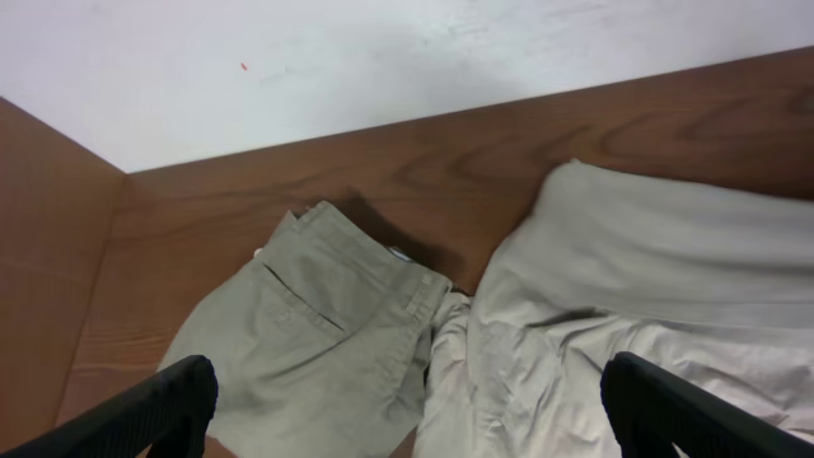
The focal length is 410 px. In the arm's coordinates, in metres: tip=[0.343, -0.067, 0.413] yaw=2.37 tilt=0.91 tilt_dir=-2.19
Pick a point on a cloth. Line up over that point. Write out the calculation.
Cloth: at (309, 330)
Spot straight below the gripper: (479, 415)
Offset right in the image: about -0.164 m
Offset up in the image: about 0.078 m
Image right, in the arm's axes = (cos(yaw), sin(yaw)) = (cos(2.37), sin(2.37)) = (-0.717, 0.697)
Image up, in the arm's axes = (-sin(yaw), cos(yaw)) = (-0.697, -0.717)
Move = offset right * image right + offset up * image up = -0.164 * (-0.717, 0.697) + 0.078 * (-0.697, -0.717) = (0.063, -0.170) m
Target = tip + move = (0.343, -0.067) + (0.063, -0.170) = (0.406, -0.237) m
Distance to move = sqrt(0.063^2 + (-0.170)^2) = 0.181 m
Lined up before moving (within 0.02 m)? 0.181 >= 0.02, so no
